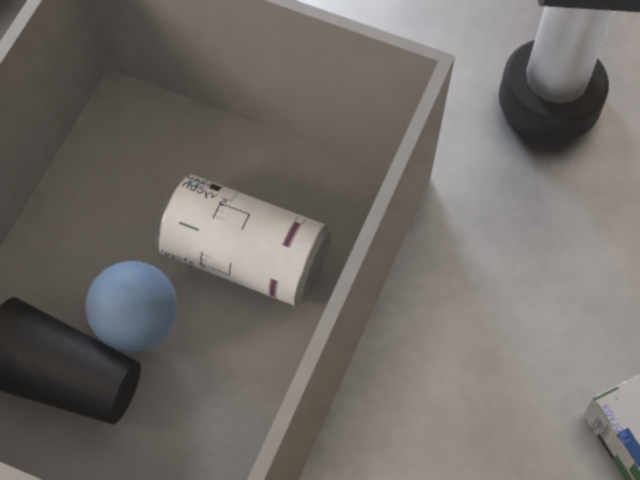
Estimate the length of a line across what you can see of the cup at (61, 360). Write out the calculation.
Real size: about 5.8 cm
Edges: (41, 402), (77, 329)
Size in pixels = sqrt((77 - 41)^2 + (402 - 329)^2) = 81 px
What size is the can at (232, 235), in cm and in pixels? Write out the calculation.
Real size: about 12.9 cm
Edges: (162, 209), (321, 269)
Size in pixels = sqrt((321 - 162)^2 + (269 - 209)^2) = 170 px
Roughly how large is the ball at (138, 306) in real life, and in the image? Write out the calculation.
Real size: about 6.5 cm
Edges: (86, 306), (177, 306)
Size in pixels = 177 - 86 = 91 px
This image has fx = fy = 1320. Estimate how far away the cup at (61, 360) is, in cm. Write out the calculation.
Depth = focal length * real size / size in pixels = 1320 * 5.8 / 81 = 94.5 cm
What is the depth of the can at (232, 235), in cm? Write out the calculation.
Depth = focal length * real size / size in pixels = 1320 * 12.9 / 170 = 100.2 cm
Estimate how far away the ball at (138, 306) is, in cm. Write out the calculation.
Depth = focal length * real size / size in pixels = 1320 * 6.5 / 91 = 94.3 cm
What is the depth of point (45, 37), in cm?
98.1
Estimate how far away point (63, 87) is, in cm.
104.9
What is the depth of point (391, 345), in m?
1.017
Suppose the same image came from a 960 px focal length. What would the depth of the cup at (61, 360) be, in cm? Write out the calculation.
Depth = focal length * real size / size in pixels = 960 * 5.8 / 81 = 68.7 cm
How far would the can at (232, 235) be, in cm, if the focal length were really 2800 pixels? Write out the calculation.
Depth = focal length * real size / size in pixels = 2800 * 12.9 / 170 = 212.5 cm
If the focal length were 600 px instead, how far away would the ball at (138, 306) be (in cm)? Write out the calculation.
Depth = focal length * real size / size in pixels = 600 * 6.5 / 91 = 42.9 cm
